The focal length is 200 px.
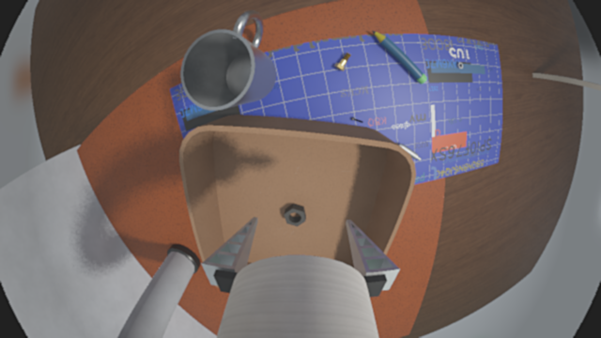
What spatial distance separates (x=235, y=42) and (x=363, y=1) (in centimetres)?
19.2

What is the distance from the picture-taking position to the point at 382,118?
0.27 m

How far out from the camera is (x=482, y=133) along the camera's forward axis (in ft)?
0.85

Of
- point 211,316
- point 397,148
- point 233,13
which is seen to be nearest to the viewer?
point 397,148

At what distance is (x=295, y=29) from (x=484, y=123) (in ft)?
1.20

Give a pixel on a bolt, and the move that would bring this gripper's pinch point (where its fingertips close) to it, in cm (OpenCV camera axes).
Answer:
(343,62), offset (5.5, -18.4, 6.7)

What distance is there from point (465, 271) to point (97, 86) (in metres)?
4.30

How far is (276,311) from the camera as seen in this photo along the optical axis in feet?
0.18

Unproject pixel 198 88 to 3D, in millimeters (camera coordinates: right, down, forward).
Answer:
(-106, -84, 177)

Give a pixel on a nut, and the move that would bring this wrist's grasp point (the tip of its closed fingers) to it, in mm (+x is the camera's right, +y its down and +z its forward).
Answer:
[292, 219], offset (-15, 40, 160)

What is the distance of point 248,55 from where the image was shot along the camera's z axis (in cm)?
23.8

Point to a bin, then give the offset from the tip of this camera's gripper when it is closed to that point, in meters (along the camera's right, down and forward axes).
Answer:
(296, 176), offset (-0.008, -0.034, 0.139)

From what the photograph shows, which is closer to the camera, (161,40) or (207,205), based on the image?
(207,205)

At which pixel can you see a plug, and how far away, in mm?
(412, 152), 274 mm

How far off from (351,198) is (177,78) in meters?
0.35

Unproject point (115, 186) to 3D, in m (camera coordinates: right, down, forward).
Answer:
(-0.460, 0.043, 0.345)

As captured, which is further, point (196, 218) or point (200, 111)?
point (200, 111)

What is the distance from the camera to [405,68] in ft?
0.77

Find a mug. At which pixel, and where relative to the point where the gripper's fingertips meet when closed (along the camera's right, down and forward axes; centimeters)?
(228, 68), offset (-10.3, -18.7, 8.0)

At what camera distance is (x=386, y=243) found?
247 mm

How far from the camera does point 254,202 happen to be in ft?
1.07

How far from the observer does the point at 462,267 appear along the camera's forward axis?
61.28 inches

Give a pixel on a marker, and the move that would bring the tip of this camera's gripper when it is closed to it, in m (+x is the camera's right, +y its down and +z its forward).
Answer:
(401, 57), offset (0.136, -0.196, 0.053)
